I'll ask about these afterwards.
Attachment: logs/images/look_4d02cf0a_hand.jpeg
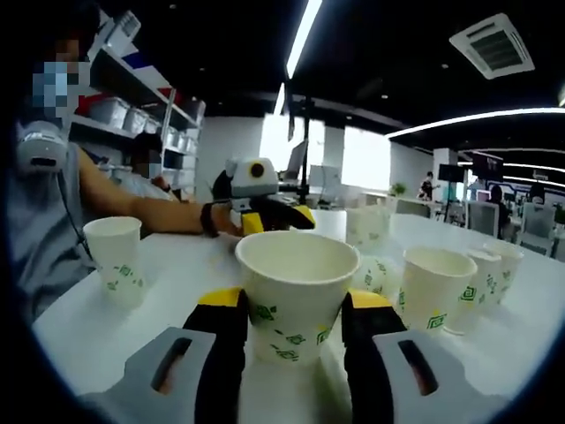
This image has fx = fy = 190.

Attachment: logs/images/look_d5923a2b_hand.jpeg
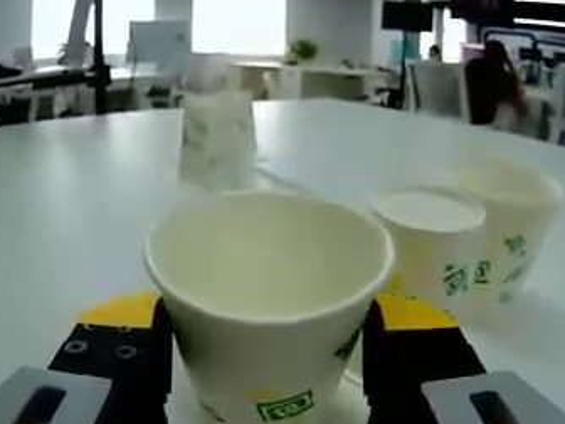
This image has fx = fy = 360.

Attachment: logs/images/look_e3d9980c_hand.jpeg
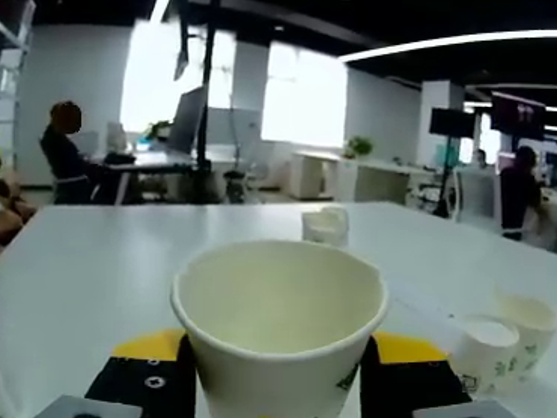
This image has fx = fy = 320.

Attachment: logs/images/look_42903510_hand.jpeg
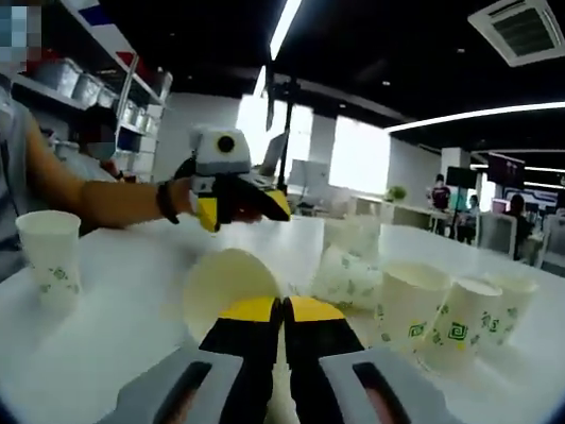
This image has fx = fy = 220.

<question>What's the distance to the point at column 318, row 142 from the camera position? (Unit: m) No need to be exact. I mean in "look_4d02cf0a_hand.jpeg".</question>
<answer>It's 4.6 meters away.</answer>
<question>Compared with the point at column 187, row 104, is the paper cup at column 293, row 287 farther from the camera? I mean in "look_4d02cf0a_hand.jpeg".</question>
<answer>no</answer>
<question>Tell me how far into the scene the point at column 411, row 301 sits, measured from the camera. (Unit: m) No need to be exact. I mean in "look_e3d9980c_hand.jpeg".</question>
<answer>Approximately 0.4 meters.</answer>
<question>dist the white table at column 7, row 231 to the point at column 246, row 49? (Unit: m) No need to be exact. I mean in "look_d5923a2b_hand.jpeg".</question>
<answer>~5.6 meters</answer>
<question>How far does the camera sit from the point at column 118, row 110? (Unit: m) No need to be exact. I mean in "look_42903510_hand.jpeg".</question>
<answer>1.6 meters from the camera.</answer>
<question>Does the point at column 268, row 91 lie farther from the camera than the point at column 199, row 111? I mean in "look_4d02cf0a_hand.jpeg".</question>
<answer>yes</answer>
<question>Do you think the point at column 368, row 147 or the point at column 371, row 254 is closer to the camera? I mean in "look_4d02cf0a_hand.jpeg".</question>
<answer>The point at column 371, row 254 sits closer.</answer>
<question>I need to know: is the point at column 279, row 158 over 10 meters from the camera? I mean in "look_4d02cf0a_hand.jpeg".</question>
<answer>no</answer>
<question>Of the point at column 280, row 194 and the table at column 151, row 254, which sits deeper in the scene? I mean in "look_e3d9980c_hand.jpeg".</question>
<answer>Probably the point at column 280, row 194.</answer>
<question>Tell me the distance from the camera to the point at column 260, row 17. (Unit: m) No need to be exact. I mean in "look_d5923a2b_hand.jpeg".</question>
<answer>About 5.1 meters.</answer>
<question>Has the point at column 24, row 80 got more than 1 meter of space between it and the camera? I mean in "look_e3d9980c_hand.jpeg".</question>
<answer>yes</answer>
